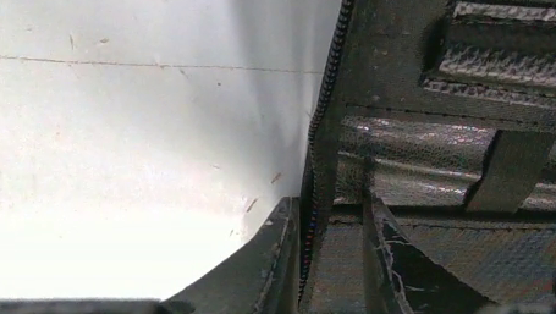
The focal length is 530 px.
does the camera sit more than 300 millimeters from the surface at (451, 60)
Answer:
no
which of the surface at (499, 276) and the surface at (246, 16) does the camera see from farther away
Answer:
the surface at (499, 276)
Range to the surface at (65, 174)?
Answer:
Depth: 143 millimeters.
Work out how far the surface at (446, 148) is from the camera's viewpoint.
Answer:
142 millimeters or so.
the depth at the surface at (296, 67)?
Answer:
The surface at (296, 67) sits about 135 millimeters away.
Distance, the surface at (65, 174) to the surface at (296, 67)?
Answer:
I'd say 66 millimeters.
